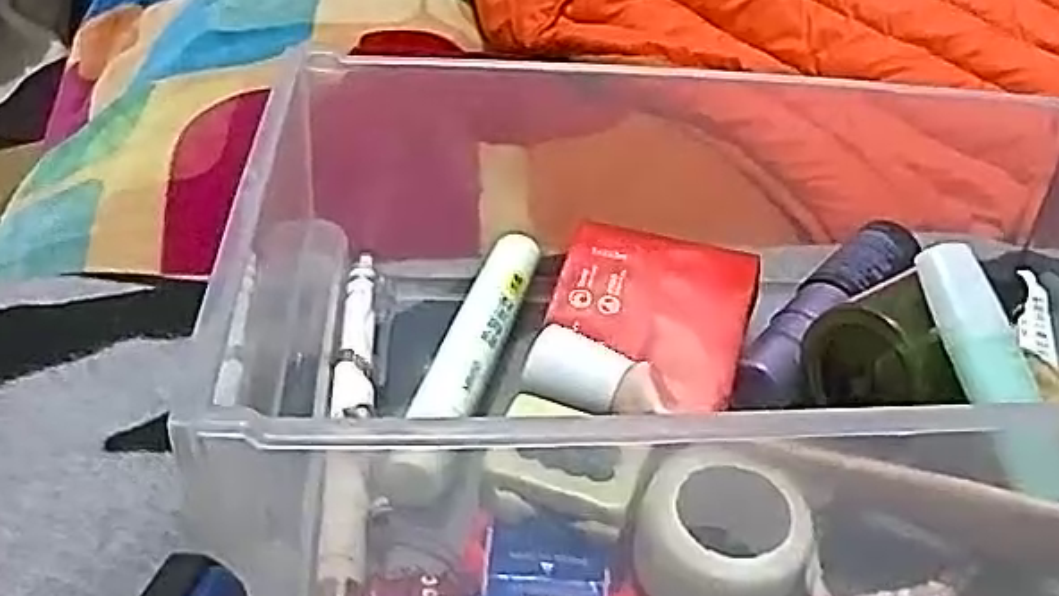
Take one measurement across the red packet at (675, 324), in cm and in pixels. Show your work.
Actual size: about 5.3 cm
Endpoints: (557, 292), (743, 343)
Size in pixels = sqrt((743 - 557)^2 + (343 - 292)^2) = 193 px
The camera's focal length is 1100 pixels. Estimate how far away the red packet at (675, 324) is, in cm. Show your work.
Depth = focal length * actual size / size in pixels = 1100 * 5.3 / 193 = 30.2 cm
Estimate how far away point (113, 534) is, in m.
0.229
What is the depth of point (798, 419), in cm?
19.6
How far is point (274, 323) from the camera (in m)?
0.241
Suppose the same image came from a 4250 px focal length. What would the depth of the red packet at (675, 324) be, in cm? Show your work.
Depth = focal length * actual size / size in pixels = 4250 * 5.3 / 193 = 116.7 cm
